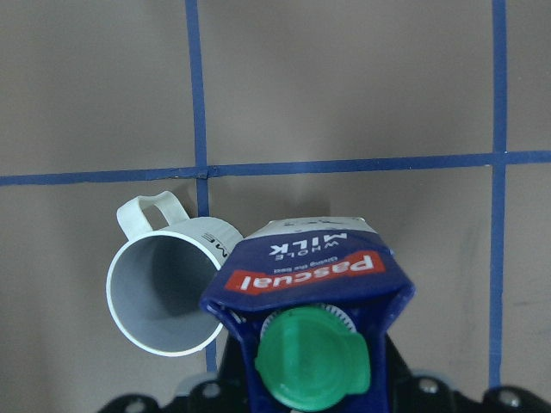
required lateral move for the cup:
Left
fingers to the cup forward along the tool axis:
0.161m
